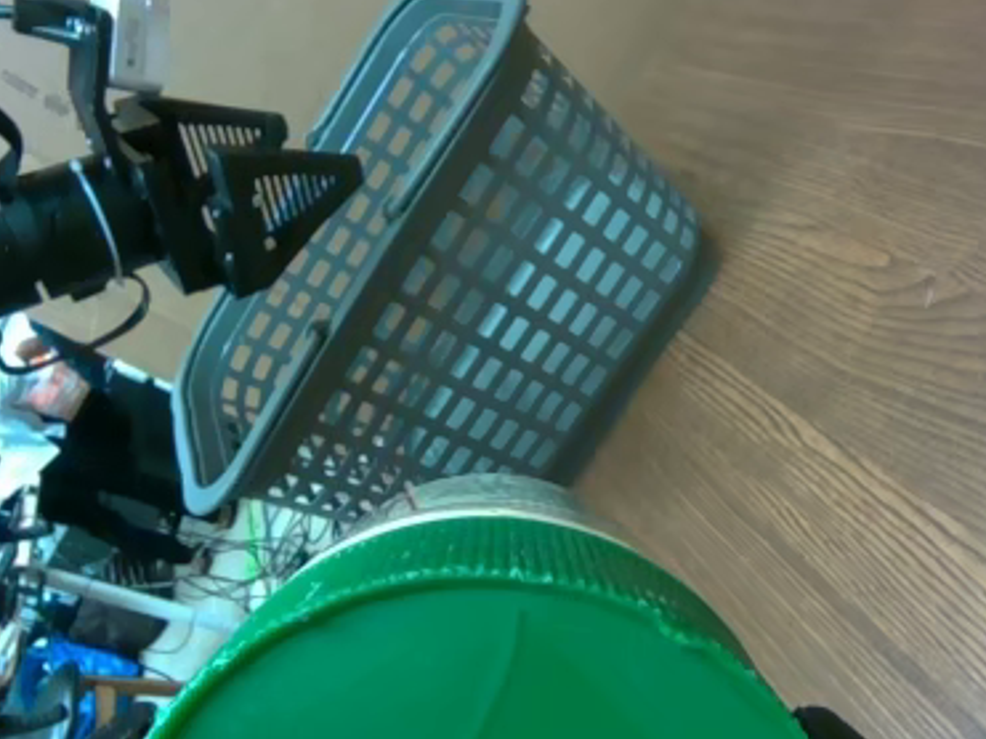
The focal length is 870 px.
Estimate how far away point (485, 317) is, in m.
0.624
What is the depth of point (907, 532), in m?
0.500
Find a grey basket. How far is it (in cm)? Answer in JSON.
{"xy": [447, 344], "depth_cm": 62.0}
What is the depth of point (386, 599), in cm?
6.8
